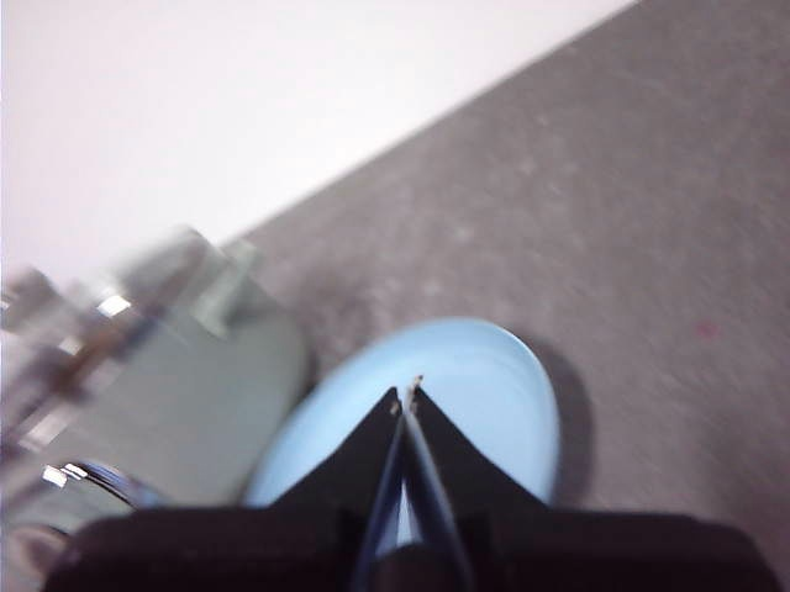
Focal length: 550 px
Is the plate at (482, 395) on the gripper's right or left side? right
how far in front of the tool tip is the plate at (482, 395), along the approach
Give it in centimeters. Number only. 15.9
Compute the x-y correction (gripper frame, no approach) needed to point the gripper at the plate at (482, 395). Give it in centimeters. right by 4.4, then down by 9.6
